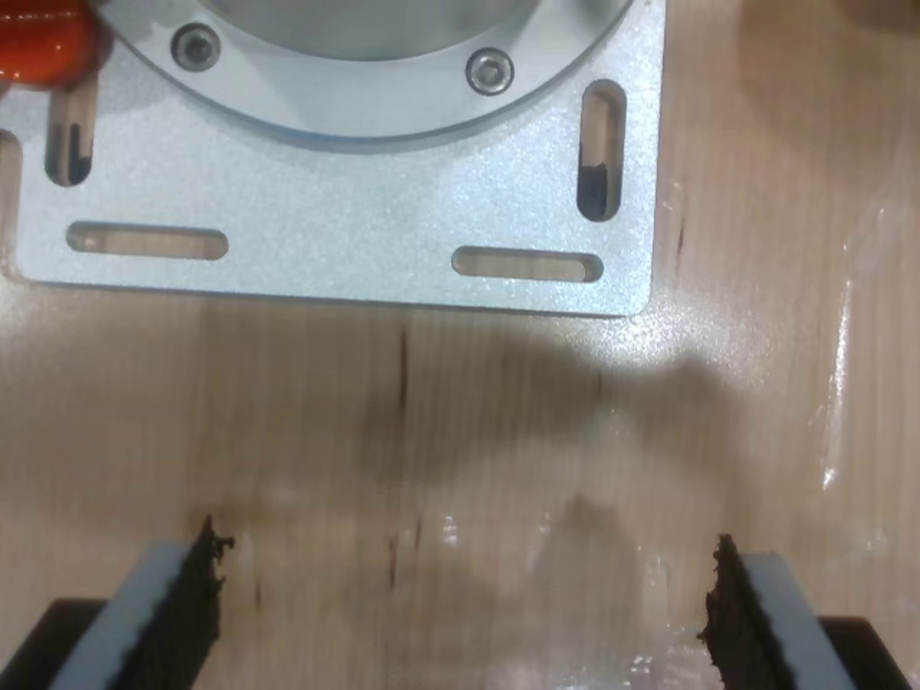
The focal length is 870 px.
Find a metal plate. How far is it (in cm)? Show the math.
Pixel: (324, 226)
Edges: (23, 157), (656, 157)
Size in pixels = 656 - 23 = 633 px
Physical size ~ 12.4 cm
Distance from the camera = focal length * physical size / size in pixels = 870 * 12.4 / 633 = 17.0 cm
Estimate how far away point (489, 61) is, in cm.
16.4
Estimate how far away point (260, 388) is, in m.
0.179
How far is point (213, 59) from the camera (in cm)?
16.4
